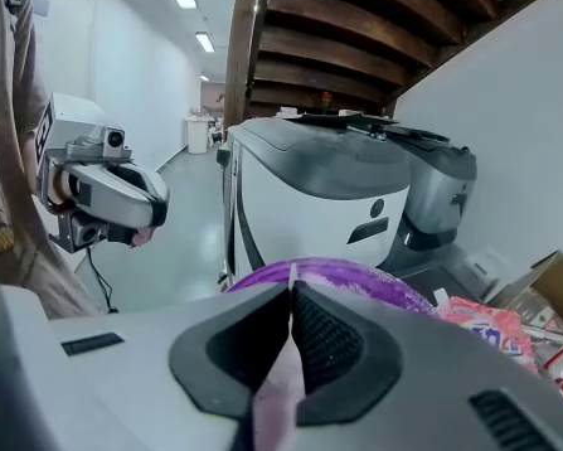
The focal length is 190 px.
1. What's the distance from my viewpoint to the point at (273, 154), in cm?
40.2 centimeters
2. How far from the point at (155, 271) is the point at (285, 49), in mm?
1776 millimeters
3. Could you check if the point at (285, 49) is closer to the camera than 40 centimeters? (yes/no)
No
